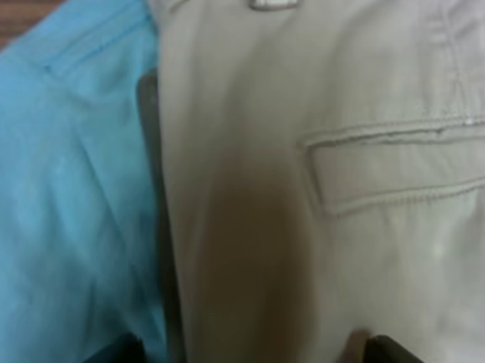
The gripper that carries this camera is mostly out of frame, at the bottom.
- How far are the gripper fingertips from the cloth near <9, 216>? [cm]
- about 8cm
